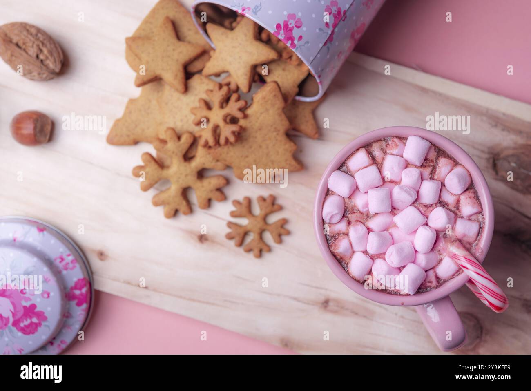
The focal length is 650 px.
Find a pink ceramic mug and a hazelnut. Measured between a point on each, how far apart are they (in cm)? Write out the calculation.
Pink ceramic mug: pixel (428, 300), depth: about 28.8 cm
Hazelnut: pixel (31, 128), depth: about 34.1 cm
Gap in the image plane: about 21.2 cm
Depth gap = 34.1 - 28.8 = 5.3 cm
Straight-line distance = sqrt(gap in the image plane^2 + depth gap^2) = sqrt(21.2^2 + 5.3^2) = 21.9 cm
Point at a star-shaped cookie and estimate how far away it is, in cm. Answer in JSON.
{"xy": [238, 52], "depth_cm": 32.4}
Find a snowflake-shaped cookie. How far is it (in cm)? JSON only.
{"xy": [180, 174], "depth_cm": 34.2}
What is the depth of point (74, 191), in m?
0.354
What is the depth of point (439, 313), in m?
0.290
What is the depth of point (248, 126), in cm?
33.4
